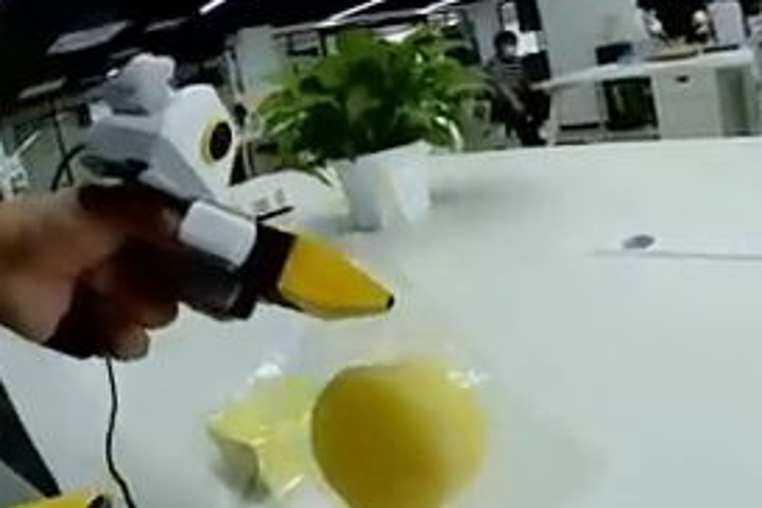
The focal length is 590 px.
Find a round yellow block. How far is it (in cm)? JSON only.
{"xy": [394, 422], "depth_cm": 22.5}
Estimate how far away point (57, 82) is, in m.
4.806
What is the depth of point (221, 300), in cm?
25.5
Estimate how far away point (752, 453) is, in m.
0.305
